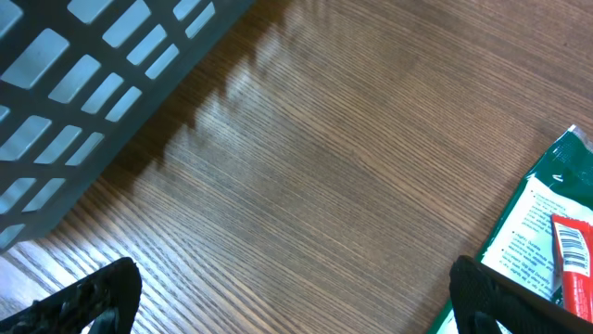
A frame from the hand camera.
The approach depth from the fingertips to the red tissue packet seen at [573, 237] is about 8.6 cm.
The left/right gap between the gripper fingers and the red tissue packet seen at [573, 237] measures 18.2 cm right.
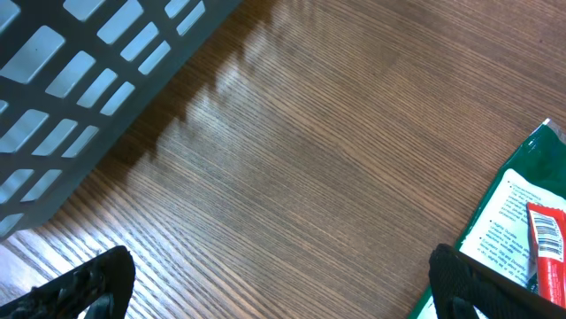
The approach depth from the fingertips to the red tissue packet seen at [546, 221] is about 9.0 cm.
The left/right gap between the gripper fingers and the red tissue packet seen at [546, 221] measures 18.5 cm right.
